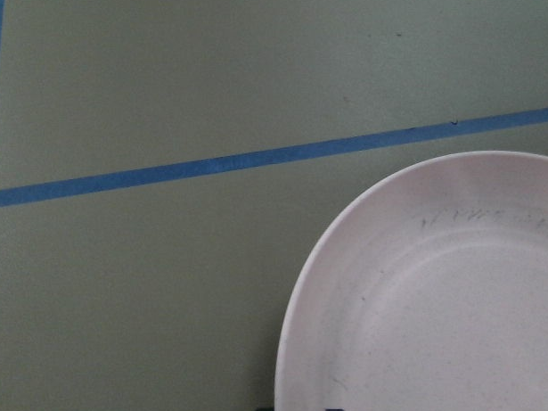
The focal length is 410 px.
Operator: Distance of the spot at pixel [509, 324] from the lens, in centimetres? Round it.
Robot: 20 cm.
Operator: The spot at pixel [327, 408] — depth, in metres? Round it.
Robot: 0.17 m.
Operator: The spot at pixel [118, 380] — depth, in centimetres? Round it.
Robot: 18 cm.
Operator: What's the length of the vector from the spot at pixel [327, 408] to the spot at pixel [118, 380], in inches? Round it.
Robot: 4 in.
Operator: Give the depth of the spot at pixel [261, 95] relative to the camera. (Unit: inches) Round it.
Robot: 10 in.
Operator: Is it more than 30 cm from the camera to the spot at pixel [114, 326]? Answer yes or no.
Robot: No.
